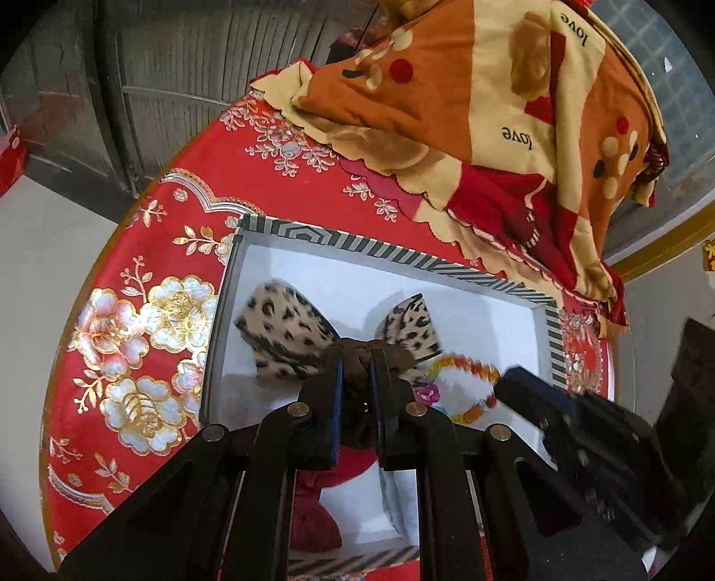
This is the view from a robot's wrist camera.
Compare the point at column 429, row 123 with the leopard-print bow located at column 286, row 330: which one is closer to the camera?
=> The leopard-print bow located at column 286, row 330.
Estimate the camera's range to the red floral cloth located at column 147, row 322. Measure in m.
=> 0.147 metres.
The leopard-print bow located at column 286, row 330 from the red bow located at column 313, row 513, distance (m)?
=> 0.118 metres.
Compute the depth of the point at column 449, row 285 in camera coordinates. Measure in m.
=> 0.241 metres.
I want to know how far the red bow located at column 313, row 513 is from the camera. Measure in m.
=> 0.129 metres.
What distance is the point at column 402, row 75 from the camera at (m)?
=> 0.237 metres.
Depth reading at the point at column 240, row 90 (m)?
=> 0.474 metres.
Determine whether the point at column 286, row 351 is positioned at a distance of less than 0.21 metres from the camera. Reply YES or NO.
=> YES.
